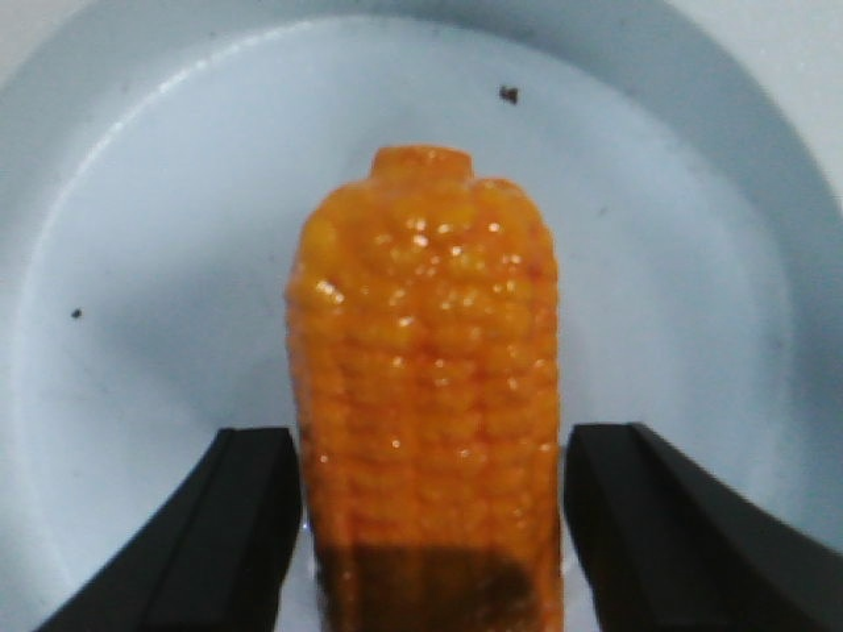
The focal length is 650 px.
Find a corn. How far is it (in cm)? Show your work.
Position in the image: (423, 286)
Edges: (296, 392), (557, 387)
Size in pixels = sqrt((557 - 296)**2 + (392 - 387)**2) = 261 px
Real size ~ 3.9 cm
Distance from the camera = focal length * real size / size in pixels = 650 * 3.9 / 261 = 9.7 cm
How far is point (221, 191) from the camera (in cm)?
13.2
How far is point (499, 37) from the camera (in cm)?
12.7
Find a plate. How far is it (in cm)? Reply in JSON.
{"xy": [171, 158], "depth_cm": 13.2}
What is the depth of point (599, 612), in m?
0.097
